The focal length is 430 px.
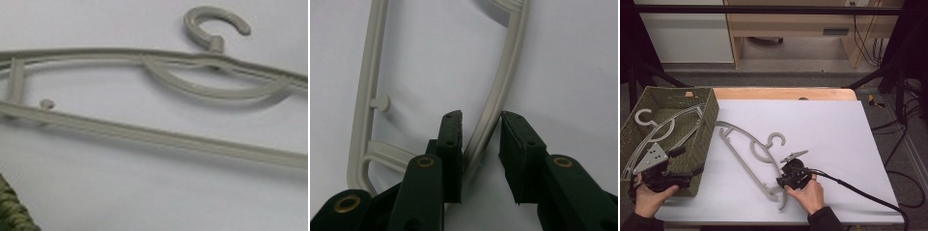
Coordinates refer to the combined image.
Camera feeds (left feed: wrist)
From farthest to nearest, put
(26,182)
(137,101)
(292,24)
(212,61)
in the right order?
(292,24) > (212,61) > (137,101) > (26,182)

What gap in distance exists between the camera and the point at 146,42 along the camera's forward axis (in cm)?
38.1

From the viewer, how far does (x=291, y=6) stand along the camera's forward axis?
44.2cm

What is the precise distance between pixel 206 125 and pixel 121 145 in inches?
2.55

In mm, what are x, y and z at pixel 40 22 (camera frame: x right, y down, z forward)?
(-107, -87, 392)

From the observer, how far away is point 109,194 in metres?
0.270

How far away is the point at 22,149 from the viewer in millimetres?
287

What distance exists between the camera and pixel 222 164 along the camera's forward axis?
0.294 metres

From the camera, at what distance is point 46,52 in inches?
13.93

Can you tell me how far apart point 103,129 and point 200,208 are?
8.5cm

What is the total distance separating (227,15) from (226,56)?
0.227 ft

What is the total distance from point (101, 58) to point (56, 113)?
0.251ft

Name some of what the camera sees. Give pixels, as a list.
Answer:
- hanger (150, 131)

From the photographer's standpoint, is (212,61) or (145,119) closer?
(145,119)

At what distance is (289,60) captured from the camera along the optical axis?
1.245 ft

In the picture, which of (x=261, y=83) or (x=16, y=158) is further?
(x=261, y=83)

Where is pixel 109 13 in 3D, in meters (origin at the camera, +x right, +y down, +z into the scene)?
(-0.044, -0.101, 0.411)

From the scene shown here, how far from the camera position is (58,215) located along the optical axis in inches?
10.10
